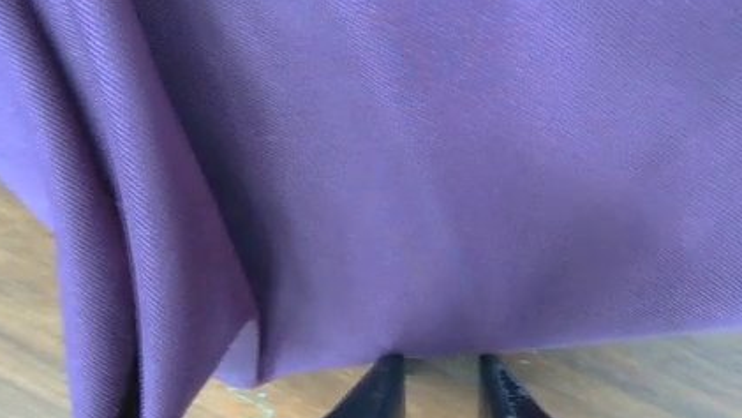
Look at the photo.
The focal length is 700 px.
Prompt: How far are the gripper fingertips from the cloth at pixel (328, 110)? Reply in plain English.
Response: The straight-line distance between the gripper tips and the cloth at pixel (328, 110) is 6.3 cm.

